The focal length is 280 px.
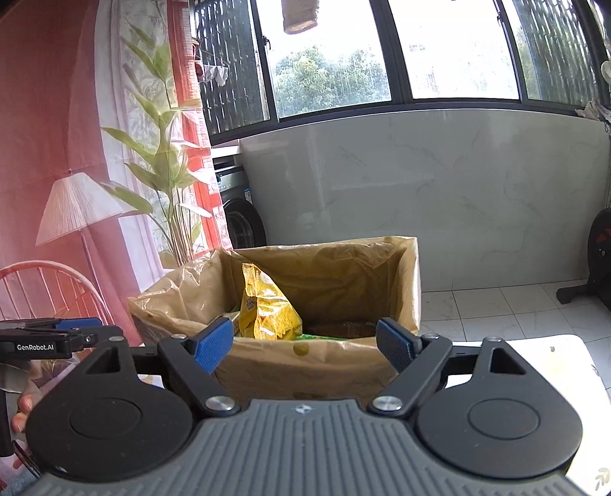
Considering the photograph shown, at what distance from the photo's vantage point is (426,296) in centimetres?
145.8

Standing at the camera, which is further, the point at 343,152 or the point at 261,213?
the point at 261,213

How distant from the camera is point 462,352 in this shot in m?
0.08

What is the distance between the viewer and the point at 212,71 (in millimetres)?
1382

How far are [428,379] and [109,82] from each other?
0.81 metres

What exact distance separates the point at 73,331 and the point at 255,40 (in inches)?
71.78

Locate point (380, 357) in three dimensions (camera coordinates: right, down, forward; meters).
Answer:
(0.050, 0.068, 0.169)

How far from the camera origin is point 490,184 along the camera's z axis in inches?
46.73

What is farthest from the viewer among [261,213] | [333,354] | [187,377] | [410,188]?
[261,213]

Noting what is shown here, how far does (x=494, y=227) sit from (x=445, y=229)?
286mm

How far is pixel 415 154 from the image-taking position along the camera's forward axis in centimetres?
126.0

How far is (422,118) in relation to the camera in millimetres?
1186

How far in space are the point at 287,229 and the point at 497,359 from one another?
1555mm

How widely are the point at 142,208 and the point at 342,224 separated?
3.495 feet

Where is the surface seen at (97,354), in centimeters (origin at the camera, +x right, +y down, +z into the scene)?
(-6.5, 3.3, 6.9)

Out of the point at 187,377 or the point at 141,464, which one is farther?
the point at 187,377

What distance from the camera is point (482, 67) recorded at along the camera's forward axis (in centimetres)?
108.1

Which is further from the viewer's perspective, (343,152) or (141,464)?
(343,152)

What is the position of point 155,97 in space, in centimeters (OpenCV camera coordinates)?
(-41.1, -43.0, 63.2)

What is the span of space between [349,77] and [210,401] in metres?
1.65

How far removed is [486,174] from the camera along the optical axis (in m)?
1.18

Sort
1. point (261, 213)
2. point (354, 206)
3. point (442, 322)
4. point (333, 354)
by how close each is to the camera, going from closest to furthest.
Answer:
point (333, 354)
point (442, 322)
point (354, 206)
point (261, 213)

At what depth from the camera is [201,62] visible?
1.39m
